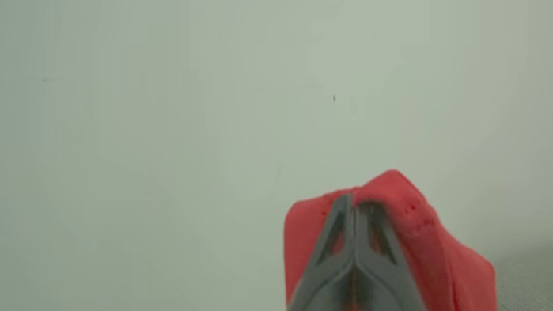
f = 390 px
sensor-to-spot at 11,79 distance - 50.3 cm.
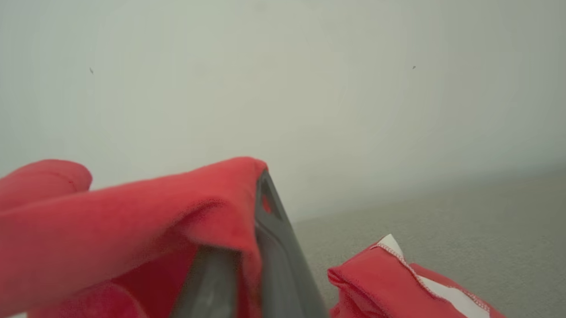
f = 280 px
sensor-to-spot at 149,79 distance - 43.6 cm.
